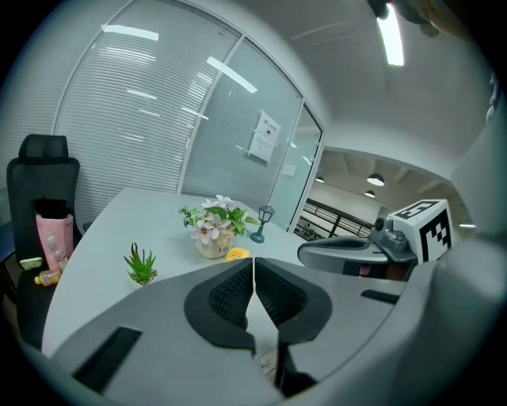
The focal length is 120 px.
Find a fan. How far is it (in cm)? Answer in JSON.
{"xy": [237, 254], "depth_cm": 21.0}
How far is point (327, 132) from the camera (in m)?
2.035
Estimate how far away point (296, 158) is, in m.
1.743
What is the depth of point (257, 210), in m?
1.528
